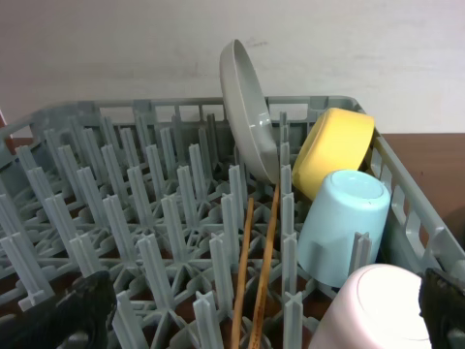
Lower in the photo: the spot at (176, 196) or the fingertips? the fingertips
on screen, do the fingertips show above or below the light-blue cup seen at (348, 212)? below
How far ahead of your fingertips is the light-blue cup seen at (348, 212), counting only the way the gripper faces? 13.5 cm
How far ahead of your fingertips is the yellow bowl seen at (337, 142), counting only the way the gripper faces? 22.2 cm
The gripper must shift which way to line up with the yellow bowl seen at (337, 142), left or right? right
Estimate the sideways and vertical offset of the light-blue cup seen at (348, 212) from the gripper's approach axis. right: 6.1 cm, then down: 6.1 cm
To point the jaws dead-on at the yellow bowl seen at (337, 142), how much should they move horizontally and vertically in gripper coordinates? right: 6.7 cm, then down: 3.5 cm
